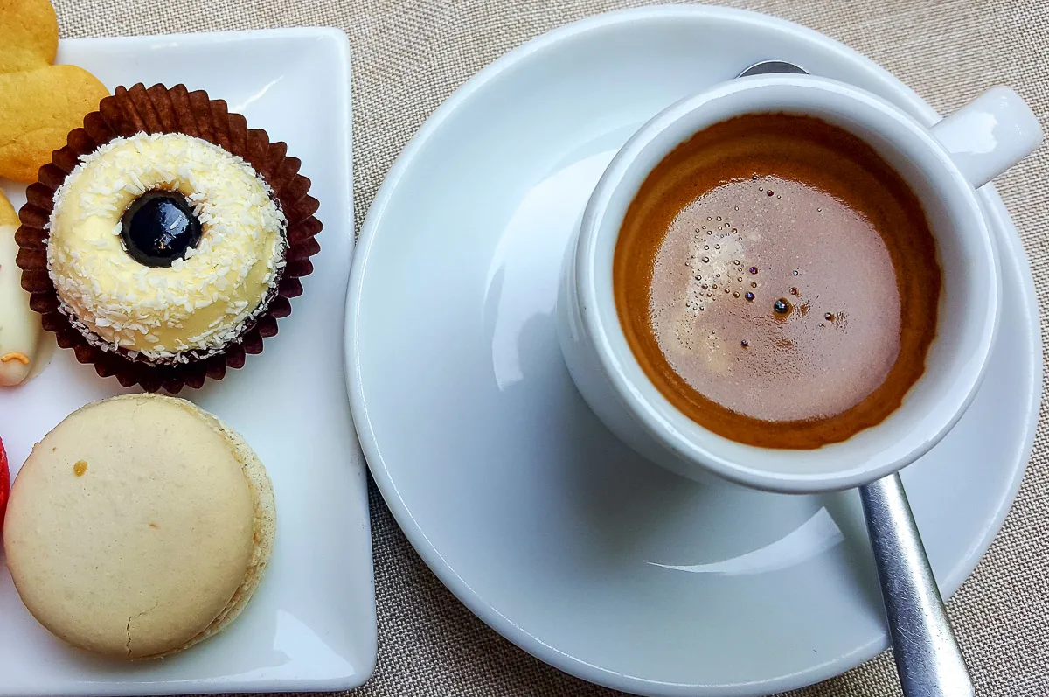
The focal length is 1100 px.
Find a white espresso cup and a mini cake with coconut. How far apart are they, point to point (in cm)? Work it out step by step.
White espresso cup: pixel (951, 230), depth ≈ 15.3 cm
Mini cake with coconut: pixel (166, 237), depth ≈ 18.7 cm
Gap in the image plane ≈ 12.1 cm
Depth gap = 18.7 − 15.3 = 3.4 cm
Total distance = √(gap in the image plane² + depth gap²) = √(12.1² + 3.4²) = 12.6 cm
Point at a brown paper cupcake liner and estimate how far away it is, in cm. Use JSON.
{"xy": [204, 127], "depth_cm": 19.7}
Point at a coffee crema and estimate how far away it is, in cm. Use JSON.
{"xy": [776, 281], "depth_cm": 16.3}
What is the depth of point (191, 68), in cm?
20.0
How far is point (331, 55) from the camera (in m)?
0.199
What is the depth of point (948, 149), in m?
0.153
